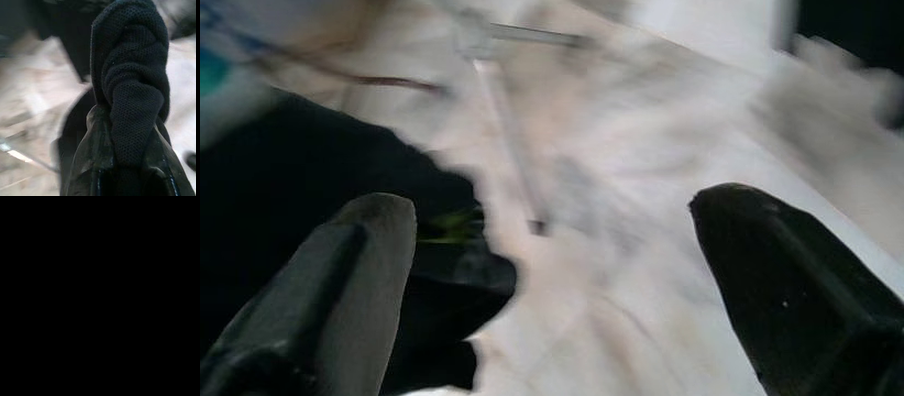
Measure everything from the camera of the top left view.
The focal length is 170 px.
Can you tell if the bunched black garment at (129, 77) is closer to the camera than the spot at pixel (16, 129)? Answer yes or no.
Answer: yes
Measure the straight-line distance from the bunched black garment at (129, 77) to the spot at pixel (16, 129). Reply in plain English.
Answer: The distance separating the bunched black garment at (129, 77) and the spot at pixel (16, 129) is roughly 43.9 inches.
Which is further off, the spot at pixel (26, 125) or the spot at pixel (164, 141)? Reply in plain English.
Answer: Of the two, the spot at pixel (26, 125) and the spot at pixel (164, 141), the farther is the spot at pixel (26, 125).
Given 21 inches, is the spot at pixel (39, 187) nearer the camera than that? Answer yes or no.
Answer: no
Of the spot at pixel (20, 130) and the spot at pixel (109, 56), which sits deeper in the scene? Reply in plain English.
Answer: Of the spot at pixel (20, 130) and the spot at pixel (109, 56), the one farther from the camera is the spot at pixel (20, 130).
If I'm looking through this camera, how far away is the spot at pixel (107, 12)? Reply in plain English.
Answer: The camera sees the spot at pixel (107, 12) at a depth of 3.0 inches.
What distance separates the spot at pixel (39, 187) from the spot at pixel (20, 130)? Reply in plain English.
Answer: The estimated distance from the spot at pixel (20, 130) to the spot at pixel (39, 187) is 14.2 inches.
